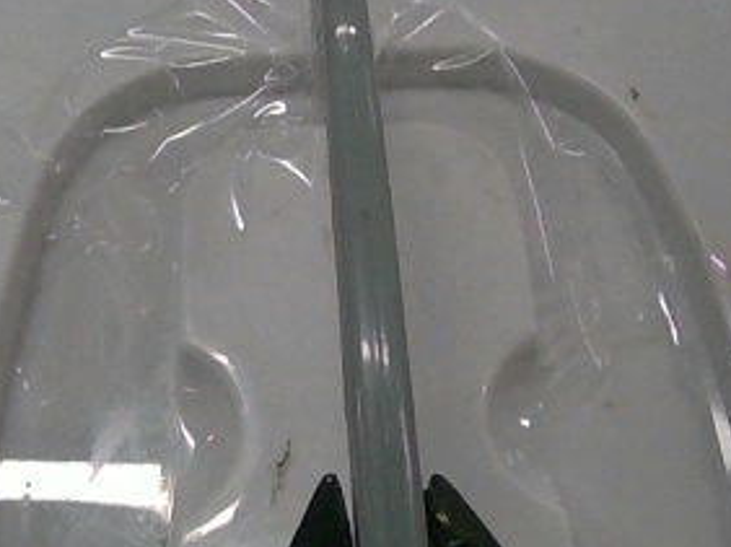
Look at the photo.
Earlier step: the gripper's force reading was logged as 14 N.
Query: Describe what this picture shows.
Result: A grey rod lies between two dark gripper tips, over clear, shiny plastic with a rounded outline on a pale surface.
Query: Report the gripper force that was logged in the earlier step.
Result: The logged gripper force was 14 N.
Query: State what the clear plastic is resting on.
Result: A pale, flat surface
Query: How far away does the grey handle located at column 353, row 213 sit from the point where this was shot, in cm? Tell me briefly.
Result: The depth is 9.6 centimetres.
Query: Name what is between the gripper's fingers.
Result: A grey rod or handle
